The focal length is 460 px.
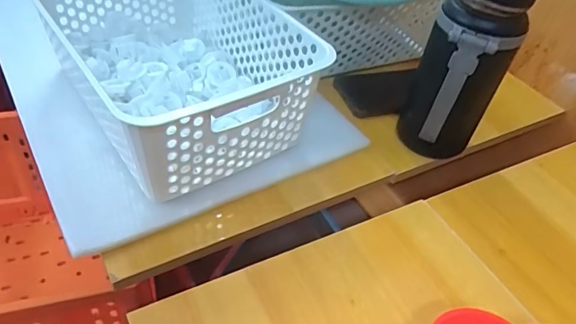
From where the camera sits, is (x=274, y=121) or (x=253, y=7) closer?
(x=274, y=121)

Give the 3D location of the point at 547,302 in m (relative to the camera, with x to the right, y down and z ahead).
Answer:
(0.226, 0.123, 0.408)

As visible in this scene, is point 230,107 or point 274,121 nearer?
point 230,107

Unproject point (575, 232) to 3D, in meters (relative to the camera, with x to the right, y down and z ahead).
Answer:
(0.281, 0.069, 0.459)

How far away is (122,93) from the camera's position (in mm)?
475

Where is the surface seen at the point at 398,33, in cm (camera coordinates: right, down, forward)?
(14.5, -16.8, 60.3)

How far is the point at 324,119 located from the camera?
1.729ft

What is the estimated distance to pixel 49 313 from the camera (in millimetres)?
563

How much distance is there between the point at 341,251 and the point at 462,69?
0.657 ft

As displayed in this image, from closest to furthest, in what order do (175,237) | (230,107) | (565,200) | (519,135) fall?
(230,107) → (175,237) → (565,200) → (519,135)

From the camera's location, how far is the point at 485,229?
0.448m

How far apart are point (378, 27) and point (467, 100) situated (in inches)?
6.75

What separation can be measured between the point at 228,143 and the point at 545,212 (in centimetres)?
32.8

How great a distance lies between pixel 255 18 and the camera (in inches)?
20.00

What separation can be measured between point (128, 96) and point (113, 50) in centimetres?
7.4

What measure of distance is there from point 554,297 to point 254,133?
30.2 cm

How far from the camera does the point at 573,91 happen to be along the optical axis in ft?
2.024

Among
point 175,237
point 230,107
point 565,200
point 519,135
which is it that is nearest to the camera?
point 230,107

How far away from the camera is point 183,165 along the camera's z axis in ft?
1.270

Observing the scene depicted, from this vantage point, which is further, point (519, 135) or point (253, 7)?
point (519, 135)

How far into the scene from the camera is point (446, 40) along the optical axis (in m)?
0.428

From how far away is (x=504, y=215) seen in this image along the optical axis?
1.517 feet

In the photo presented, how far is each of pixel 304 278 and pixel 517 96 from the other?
0.408m
